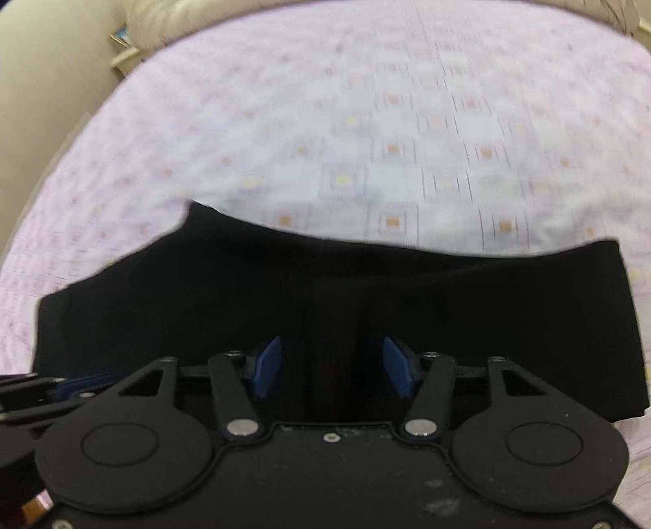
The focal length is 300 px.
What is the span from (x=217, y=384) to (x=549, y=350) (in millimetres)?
164

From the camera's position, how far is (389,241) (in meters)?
0.21

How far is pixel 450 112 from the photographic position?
0.27 metres

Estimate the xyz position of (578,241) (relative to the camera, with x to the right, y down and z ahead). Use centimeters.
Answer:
(19.0, -2.1, 17.9)

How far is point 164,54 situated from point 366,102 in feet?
2.66

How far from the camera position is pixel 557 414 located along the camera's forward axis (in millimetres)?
51

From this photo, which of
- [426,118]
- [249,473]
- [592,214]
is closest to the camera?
[249,473]

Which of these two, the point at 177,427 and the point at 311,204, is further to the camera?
the point at 311,204

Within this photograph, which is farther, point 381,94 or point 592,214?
point 381,94

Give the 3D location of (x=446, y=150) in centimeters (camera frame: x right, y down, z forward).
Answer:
(10.0, -10.4, 24.3)

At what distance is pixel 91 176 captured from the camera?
0.38m

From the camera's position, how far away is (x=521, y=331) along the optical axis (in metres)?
0.14

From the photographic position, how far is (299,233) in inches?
9.11

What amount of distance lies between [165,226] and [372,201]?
19.9 centimetres

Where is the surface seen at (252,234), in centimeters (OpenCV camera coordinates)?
(-5.7, -2.5, 21.4)

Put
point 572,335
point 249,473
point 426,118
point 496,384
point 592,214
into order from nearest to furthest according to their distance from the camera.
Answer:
point 249,473 < point 496,384 < point 572,335 < point 592,214 < point 426,118

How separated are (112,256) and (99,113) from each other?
2.111 feet

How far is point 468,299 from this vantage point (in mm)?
155

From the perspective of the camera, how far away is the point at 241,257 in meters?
0.21

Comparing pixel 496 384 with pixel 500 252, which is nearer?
pixel 496 384

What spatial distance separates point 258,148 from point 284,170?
5.1cm

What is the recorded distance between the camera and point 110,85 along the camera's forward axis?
1199mm

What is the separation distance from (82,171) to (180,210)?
363mm
